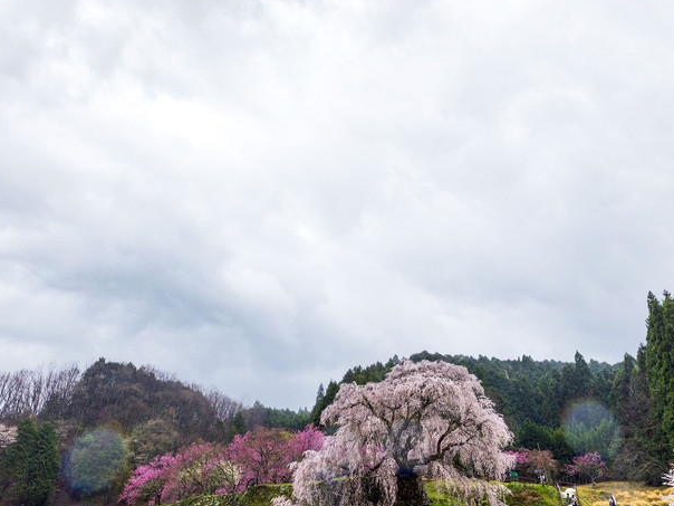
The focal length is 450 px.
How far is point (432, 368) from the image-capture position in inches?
1383

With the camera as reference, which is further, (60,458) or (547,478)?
(60,458)

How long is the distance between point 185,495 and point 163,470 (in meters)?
5.11

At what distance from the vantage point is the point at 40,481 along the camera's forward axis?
62169 mm

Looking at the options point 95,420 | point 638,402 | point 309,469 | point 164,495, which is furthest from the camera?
point 95,420

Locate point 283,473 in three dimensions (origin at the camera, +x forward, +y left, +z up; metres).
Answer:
(43.62, 4.59, -21.03)

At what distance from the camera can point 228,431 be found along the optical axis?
264 ft

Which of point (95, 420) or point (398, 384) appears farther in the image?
point (95, 420)

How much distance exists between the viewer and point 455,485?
88.8ft

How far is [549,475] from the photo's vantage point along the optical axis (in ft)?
185

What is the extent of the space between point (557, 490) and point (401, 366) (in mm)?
20758

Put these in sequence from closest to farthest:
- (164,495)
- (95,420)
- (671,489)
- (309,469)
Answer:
(309,469), (671,489), (164,495), (95,420)

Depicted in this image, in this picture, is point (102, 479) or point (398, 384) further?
point (102, 479)

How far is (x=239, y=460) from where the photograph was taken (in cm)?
4511

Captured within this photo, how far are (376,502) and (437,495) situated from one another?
15.9 ft

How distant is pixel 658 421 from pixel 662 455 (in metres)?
5.60

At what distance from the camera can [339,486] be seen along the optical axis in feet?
94.3

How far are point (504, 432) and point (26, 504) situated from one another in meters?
62.1

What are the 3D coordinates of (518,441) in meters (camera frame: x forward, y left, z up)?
(63.69, -27.53, -28.39)

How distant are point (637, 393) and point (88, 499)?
83077mm

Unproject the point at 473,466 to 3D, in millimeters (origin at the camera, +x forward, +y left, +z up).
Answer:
(28464, -9212, -14147)

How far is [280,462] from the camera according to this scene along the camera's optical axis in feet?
147

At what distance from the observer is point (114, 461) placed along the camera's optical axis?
224 ft
